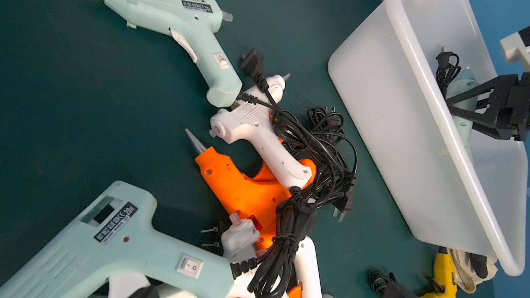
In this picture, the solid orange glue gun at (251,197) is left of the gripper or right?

Left

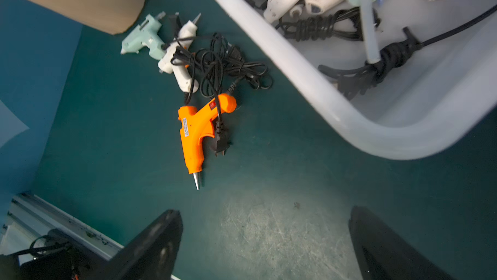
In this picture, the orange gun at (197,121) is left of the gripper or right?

Left

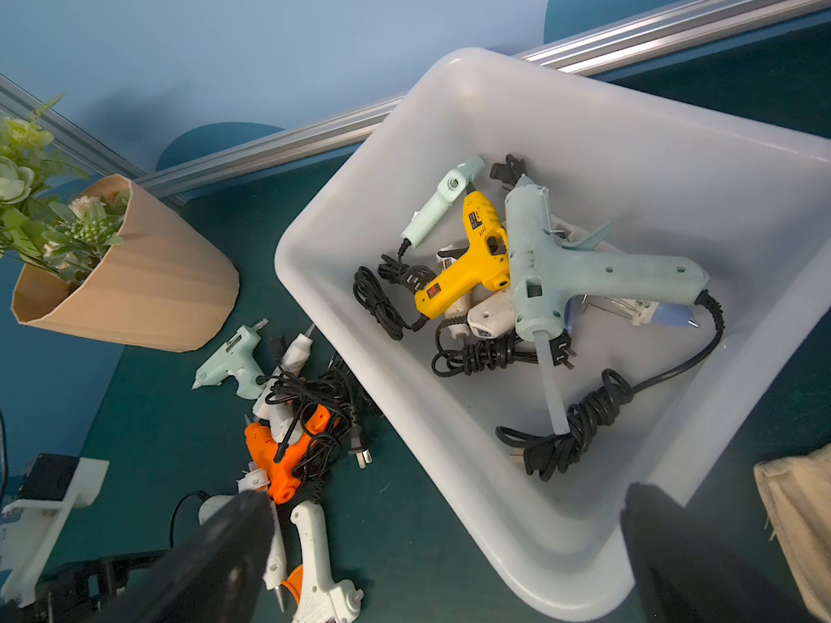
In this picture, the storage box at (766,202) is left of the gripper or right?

Right

